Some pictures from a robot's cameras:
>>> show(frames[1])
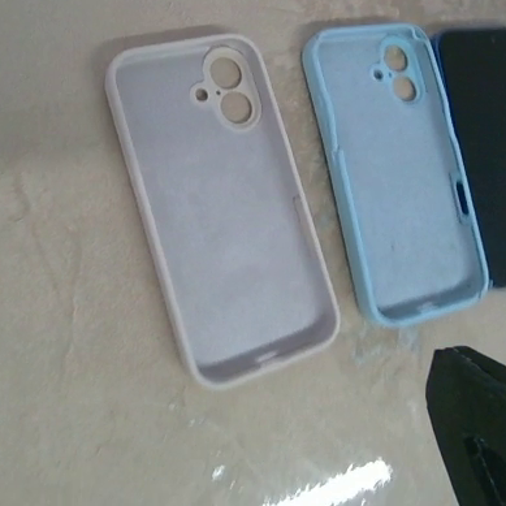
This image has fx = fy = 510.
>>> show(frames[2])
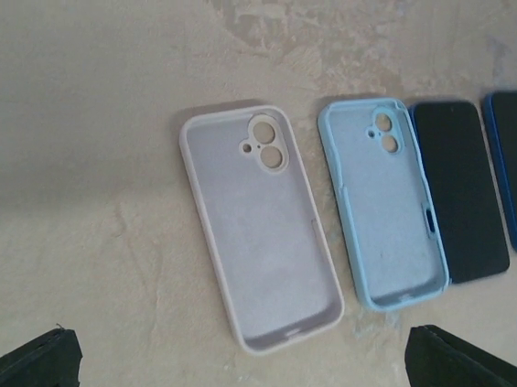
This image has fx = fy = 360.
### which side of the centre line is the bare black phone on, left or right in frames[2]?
Right.

